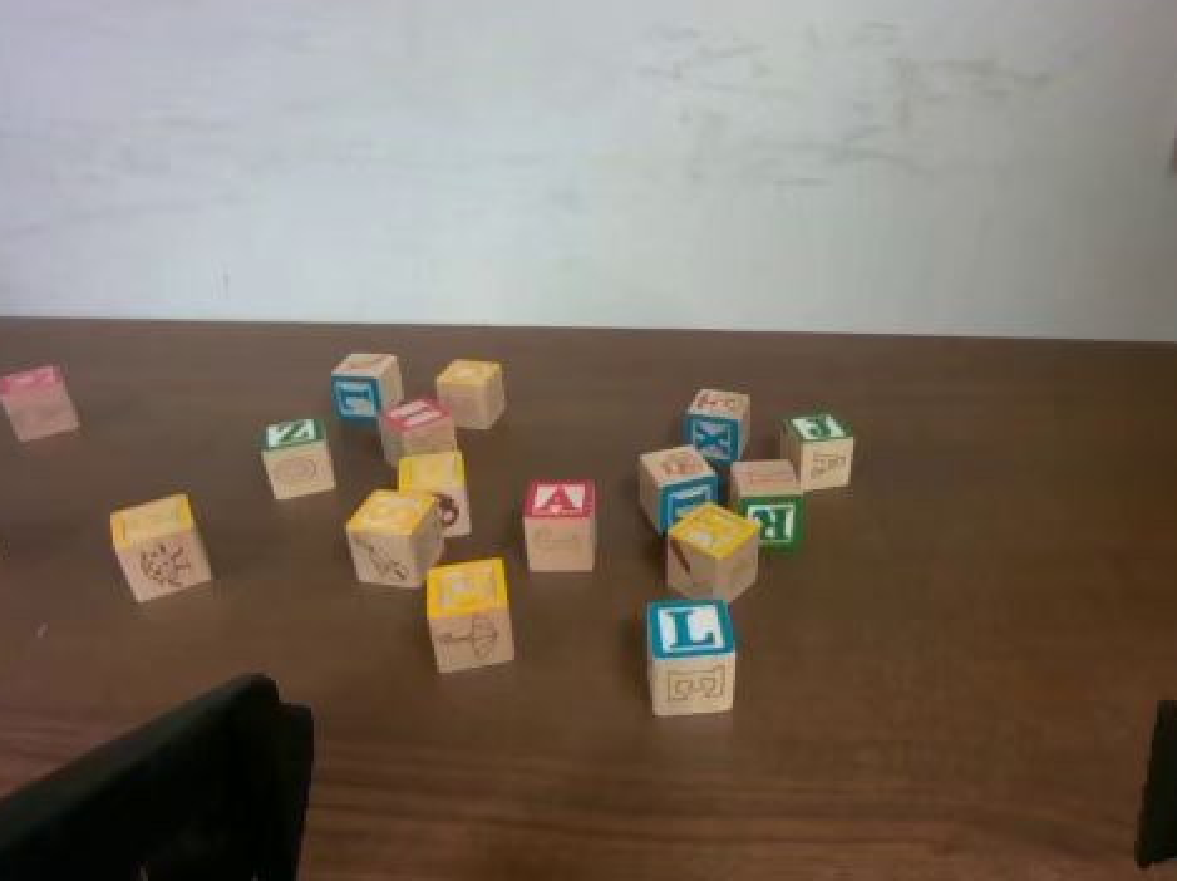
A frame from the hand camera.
Prompt: If I put my fingers on the right side of the cube at (688,626), from the camera's view, are they between the cube at (688,626) and the yellow block at (468,588)?
Response: No

Prompt: If the cube at (688,626) were moved halfway toward the yellow block at (468,588), would it then be right of the yellow block at (468,588) in the camera's view?
Response: Yes

